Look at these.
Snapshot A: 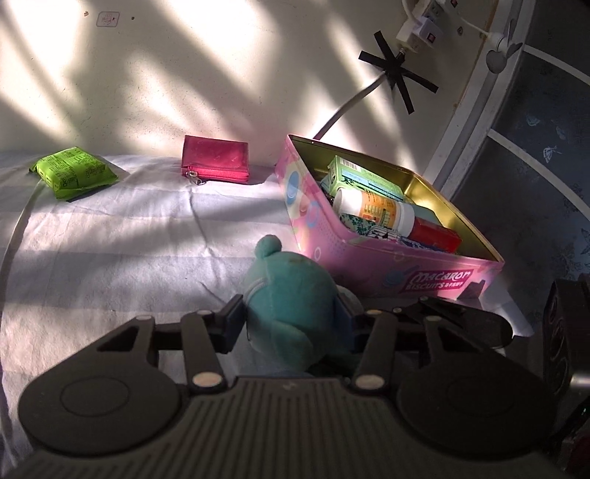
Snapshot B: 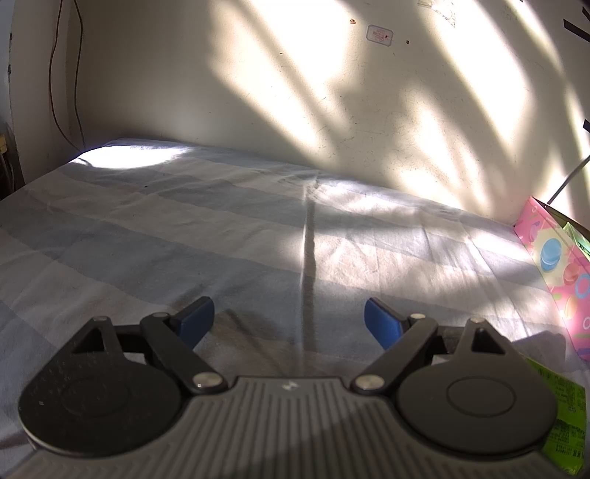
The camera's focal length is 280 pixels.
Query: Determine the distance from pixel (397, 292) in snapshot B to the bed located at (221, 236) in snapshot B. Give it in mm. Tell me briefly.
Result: Roughly 150 mm.
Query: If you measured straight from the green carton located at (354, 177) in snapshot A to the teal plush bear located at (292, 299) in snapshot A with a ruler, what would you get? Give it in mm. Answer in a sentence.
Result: I get 297 mm.
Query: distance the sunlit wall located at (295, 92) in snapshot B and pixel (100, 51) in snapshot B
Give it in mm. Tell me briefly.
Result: Around 376 mm.
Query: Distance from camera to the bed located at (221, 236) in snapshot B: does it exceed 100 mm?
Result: Yes.
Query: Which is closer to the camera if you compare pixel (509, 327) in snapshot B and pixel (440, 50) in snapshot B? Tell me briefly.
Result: Going with pixel (509, 327) in snapshot B.
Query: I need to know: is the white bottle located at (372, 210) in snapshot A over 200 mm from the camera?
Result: Yes.
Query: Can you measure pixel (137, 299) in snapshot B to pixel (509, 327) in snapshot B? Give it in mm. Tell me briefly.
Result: Close to 297 mm.
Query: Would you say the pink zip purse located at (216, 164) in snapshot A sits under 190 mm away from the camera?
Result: No.
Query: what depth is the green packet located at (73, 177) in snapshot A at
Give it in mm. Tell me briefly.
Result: About 246 mm from the camera.
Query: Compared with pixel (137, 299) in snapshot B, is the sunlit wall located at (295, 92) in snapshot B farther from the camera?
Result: Yes.
